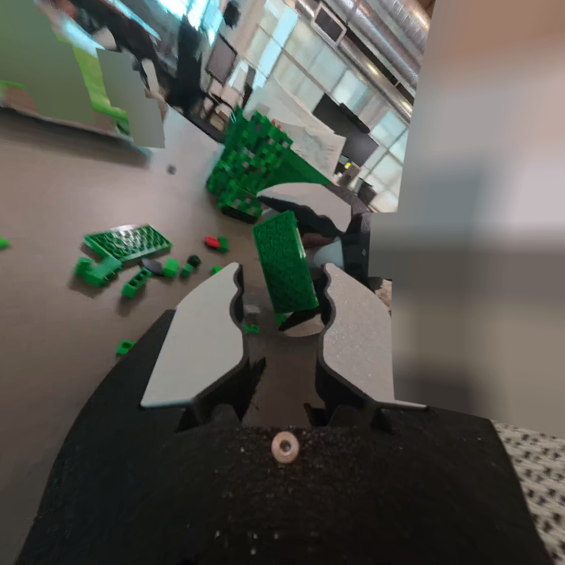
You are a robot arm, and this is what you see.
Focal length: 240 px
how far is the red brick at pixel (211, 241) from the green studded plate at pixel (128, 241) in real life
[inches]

3.6 in

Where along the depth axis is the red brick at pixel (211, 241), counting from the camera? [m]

0.282 m

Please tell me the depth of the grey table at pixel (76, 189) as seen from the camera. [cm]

22.0 cm

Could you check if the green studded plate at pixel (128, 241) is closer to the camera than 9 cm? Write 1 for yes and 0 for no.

0

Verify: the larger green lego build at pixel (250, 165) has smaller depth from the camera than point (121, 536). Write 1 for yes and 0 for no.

0

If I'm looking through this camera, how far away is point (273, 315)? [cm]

26.5 cm

